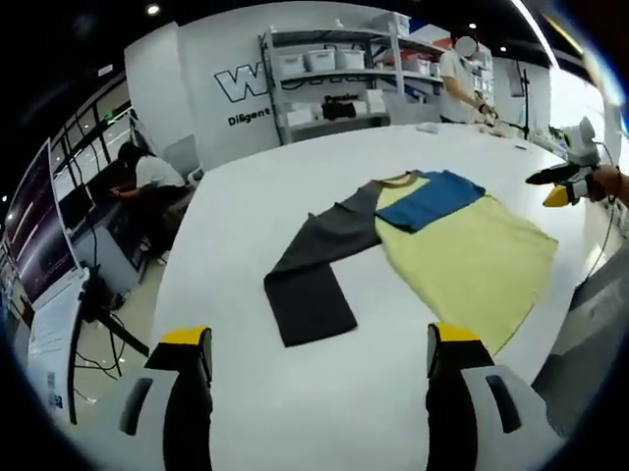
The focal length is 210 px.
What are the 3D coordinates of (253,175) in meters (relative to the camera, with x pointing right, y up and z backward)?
(-0.234, 0.215, -0.694)

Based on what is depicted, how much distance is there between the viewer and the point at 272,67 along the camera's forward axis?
1.451 meters

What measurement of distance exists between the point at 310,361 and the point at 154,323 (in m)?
0.272

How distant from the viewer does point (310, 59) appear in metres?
1.540

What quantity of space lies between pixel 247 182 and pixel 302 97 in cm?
222.7

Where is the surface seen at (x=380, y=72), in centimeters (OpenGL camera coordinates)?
(70.1, 186.2, -175.4)

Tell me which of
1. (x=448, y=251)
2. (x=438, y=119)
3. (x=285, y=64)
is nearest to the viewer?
(x=448, y=251)

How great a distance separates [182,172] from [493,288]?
2.257 meters

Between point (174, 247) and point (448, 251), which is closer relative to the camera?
point (448, 251)

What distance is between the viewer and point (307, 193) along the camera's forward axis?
0.500 meters

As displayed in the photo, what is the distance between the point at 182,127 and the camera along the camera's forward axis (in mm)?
1645

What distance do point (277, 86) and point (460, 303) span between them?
6.913ft

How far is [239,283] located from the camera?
302 mm

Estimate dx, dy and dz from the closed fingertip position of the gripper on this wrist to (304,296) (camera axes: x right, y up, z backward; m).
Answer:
(-0.017, -0.029, -0.140)

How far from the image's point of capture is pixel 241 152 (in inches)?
90.95

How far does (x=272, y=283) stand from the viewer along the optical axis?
290mm

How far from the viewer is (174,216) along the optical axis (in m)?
1.558

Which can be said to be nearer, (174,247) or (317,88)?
(174,247)

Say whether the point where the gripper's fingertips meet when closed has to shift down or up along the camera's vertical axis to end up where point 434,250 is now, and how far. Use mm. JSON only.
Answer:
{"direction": "up", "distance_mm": 27}

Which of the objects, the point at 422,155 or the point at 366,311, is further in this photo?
the point at 422,155

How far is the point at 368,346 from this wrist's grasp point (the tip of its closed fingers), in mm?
116

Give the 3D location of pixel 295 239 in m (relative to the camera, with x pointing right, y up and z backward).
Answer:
(-0.041, -0.007, -0.354)

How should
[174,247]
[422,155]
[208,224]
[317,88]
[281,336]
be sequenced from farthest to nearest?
[317,88] > [422,155] > [208,224] > [174,247] > [281,336]

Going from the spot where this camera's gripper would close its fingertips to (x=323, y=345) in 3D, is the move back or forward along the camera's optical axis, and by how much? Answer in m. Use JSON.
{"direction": "forward", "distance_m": 0.084}

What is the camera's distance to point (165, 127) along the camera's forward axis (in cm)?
153.3

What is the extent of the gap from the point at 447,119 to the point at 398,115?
481 mm

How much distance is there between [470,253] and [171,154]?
2.322 metres
